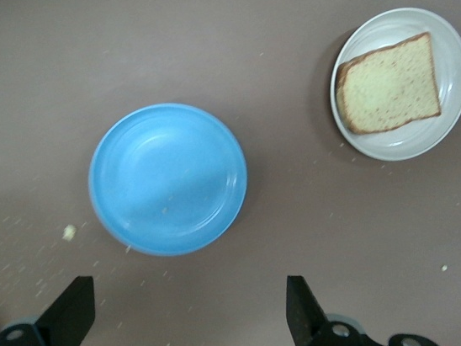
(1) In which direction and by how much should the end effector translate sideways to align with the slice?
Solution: 24.3 centimetres to the right
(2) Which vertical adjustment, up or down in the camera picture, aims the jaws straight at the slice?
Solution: up
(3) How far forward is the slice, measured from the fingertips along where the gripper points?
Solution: 28.2 centimetres
